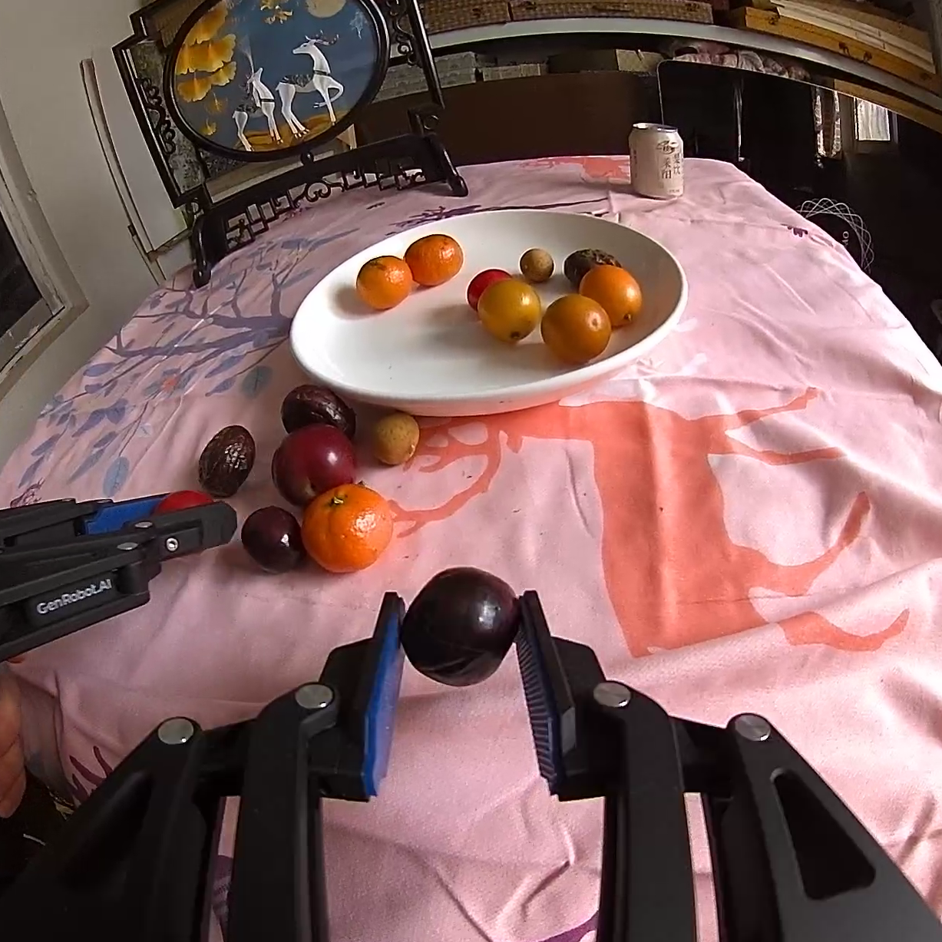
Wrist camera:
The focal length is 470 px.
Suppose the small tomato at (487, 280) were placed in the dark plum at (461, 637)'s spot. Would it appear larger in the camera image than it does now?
yes
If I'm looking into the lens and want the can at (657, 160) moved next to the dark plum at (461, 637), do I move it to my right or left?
right
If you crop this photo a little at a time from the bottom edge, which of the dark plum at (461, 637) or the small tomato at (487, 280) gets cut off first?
the dark plum
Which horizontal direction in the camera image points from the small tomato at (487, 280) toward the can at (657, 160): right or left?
right
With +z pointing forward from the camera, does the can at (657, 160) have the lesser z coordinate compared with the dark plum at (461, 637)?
no
